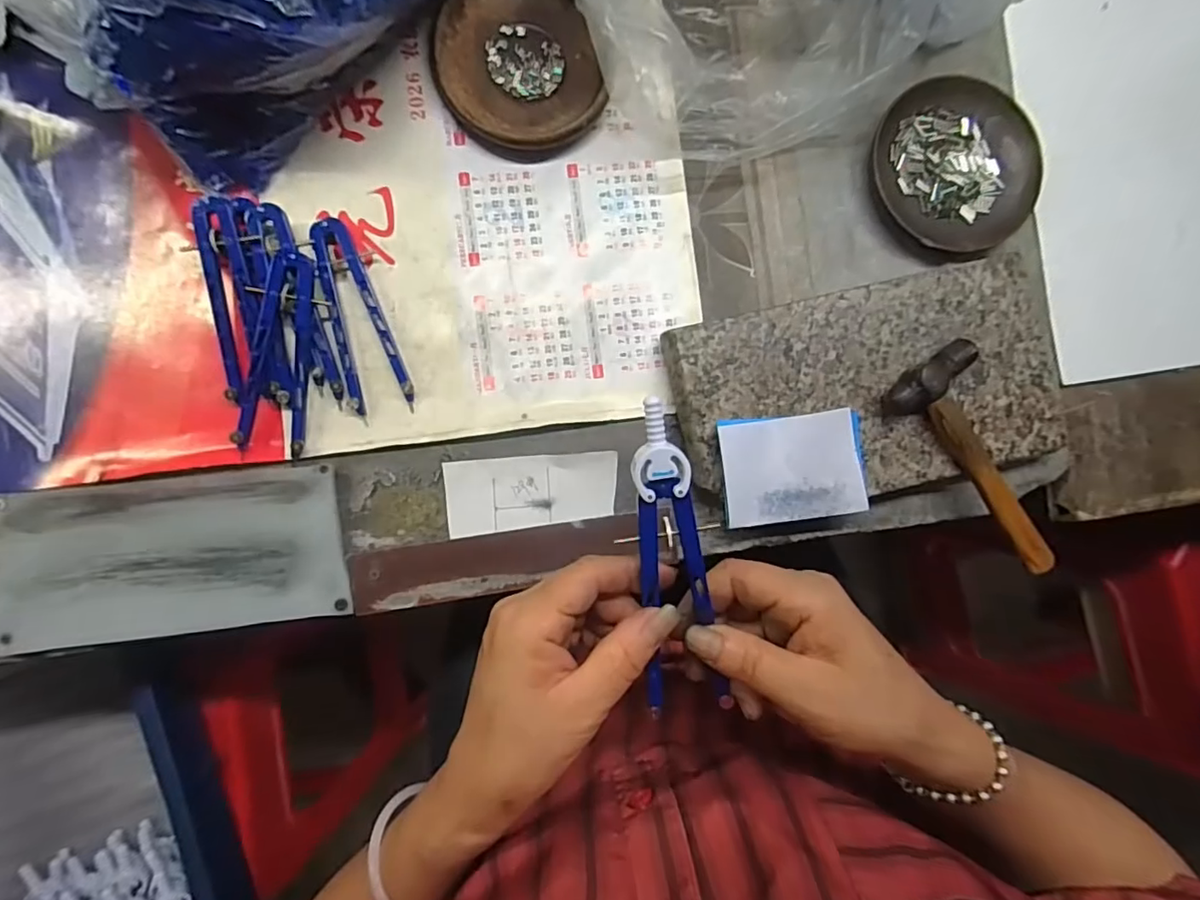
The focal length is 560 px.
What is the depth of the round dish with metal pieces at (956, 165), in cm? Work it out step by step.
Edges: (956, 75), (956, 255)
Physical size parallel to the image plane ≈ 12.3 cm
Size in pixels = 255 - 75 = 180 px
Depth = focal length × physical size / size in pixels = 560 × 12.3 / 180 = 38.3 cm
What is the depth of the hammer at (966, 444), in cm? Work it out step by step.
Edges: (952, 340), (1039, 575)
Physical size parallel to the image plane ≈ 15.7 cm
Size in pixels = √((1039 - 952)² + (575 - 340)²) = 251 px
Depth = focal length × physical size / size in pixels = 560 × 15.7 / 251 = 35.0 cm
